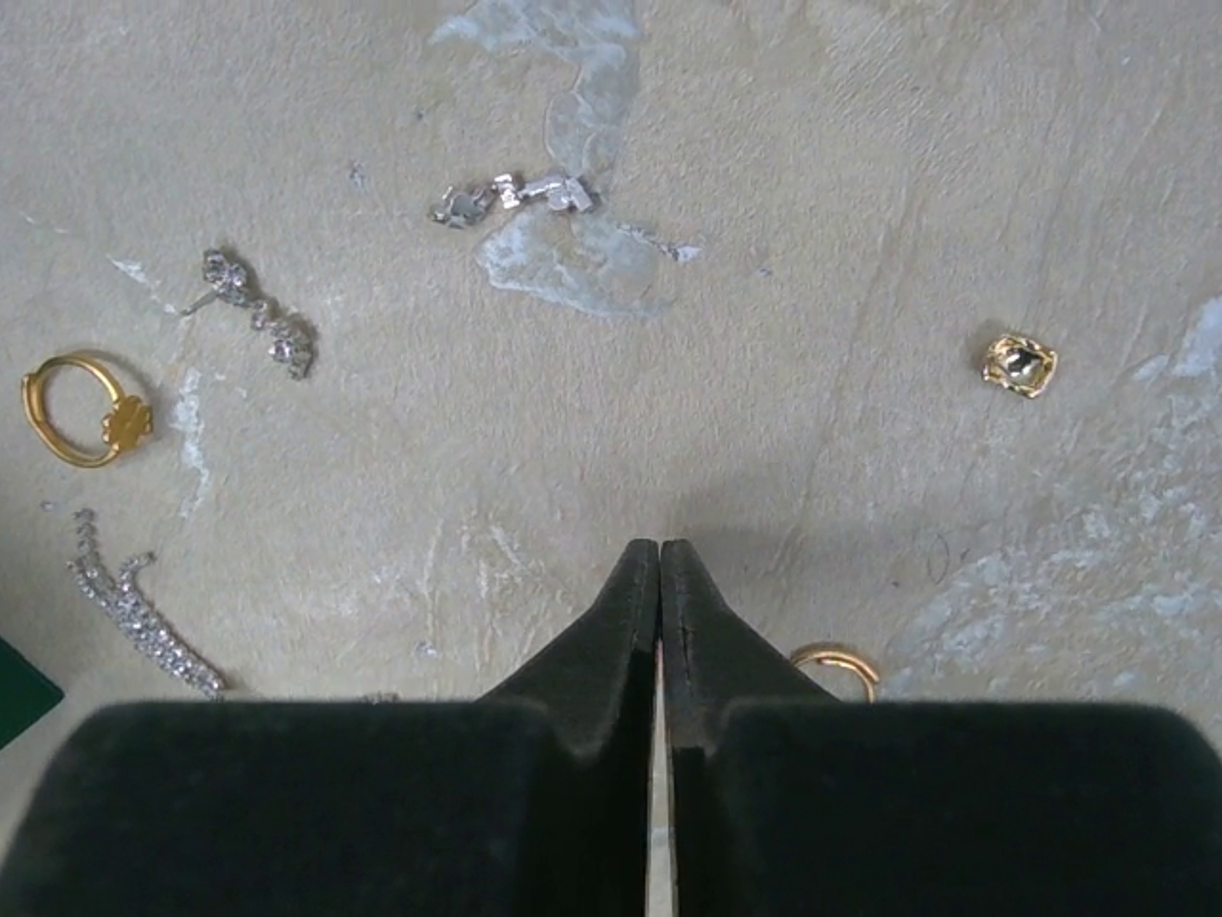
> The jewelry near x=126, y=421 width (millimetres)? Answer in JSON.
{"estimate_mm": 23}
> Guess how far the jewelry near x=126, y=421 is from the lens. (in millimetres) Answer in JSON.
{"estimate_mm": 152}
